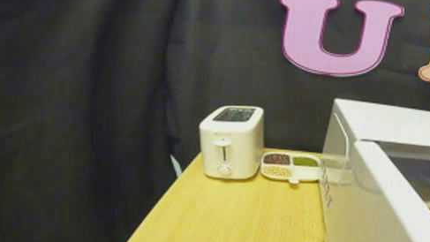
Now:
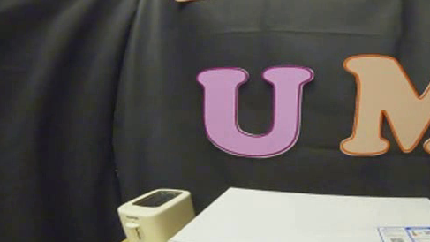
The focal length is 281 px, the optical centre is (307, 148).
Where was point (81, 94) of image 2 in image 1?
[141, 5]
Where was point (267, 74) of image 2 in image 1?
[359, 4]
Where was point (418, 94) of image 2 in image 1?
out of view
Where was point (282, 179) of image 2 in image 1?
[361, 101]
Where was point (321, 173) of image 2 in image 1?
[393, 95]
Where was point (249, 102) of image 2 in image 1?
[337, 26]
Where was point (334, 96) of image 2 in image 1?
[415, 32]
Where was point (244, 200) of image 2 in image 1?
[372, 114]
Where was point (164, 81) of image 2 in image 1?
out of view
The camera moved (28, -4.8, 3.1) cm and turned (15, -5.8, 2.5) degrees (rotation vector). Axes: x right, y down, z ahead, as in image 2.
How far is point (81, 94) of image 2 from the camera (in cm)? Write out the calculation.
Same point in image 1: (141, 5)
Lens distortion: too large to triangulate
Depth by eye ≈ 58.4 cm
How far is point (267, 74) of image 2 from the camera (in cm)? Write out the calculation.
Same point in image 1: (359, 4)
Lens distortion: too large to triangulate
Depth by eye ≈ 66.3 cm
